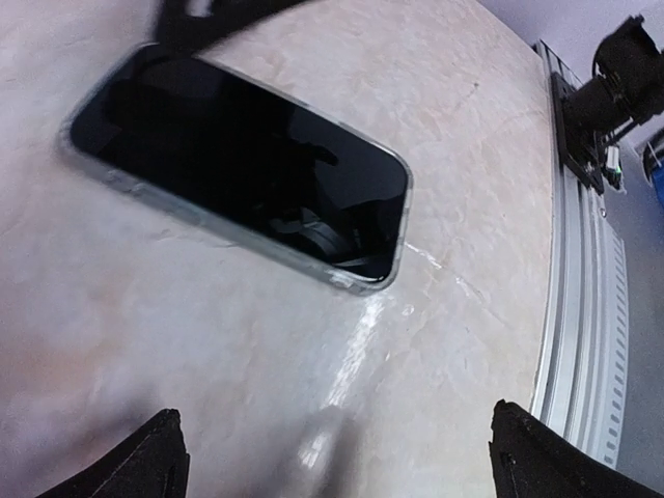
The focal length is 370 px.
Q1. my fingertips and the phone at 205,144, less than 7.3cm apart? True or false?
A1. false

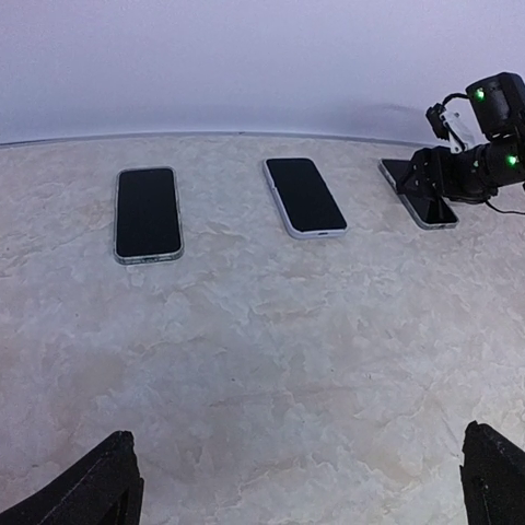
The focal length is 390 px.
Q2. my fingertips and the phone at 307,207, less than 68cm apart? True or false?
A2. true

